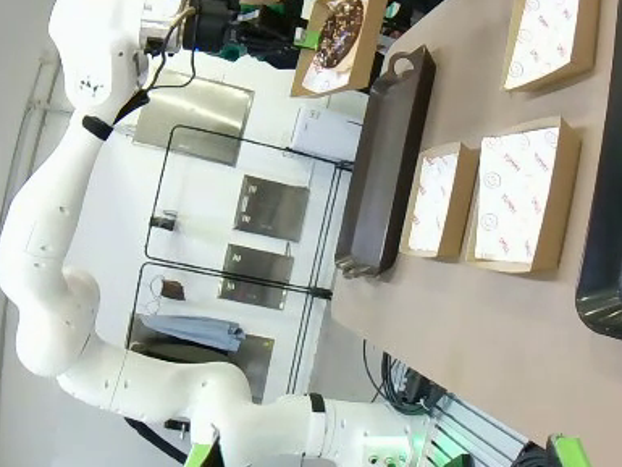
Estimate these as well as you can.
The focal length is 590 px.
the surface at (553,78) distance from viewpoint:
52.7 cm
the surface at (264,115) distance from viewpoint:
411.0 cm
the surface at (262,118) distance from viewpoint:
410.5 cm
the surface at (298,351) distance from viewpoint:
418.0 cm
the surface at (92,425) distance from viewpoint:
370.5 cm
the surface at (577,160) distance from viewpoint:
48.2 cm
